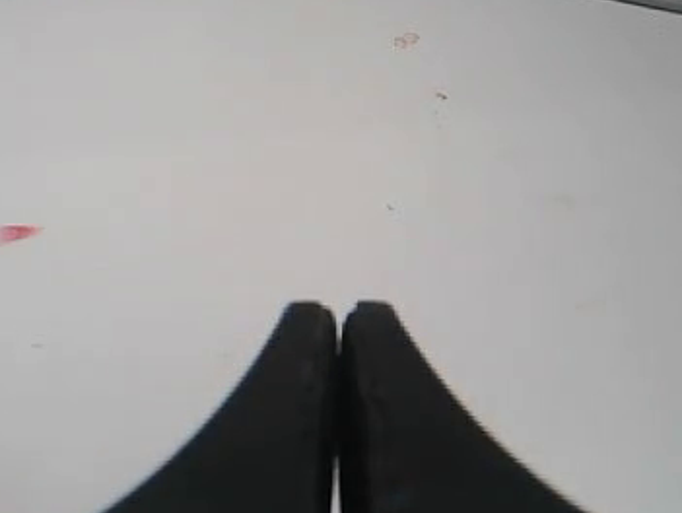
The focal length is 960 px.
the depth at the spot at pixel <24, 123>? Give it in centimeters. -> Maybe 51.4 cm.
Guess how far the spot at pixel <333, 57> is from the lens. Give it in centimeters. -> 54.6 cm from the camera.
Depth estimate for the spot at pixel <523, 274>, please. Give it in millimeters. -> Around 396 mm.
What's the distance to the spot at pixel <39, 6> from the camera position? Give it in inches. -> Roughly 24.8 in from the viewpoint.
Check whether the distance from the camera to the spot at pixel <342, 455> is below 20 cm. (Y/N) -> Y
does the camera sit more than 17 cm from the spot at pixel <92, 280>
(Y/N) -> Y
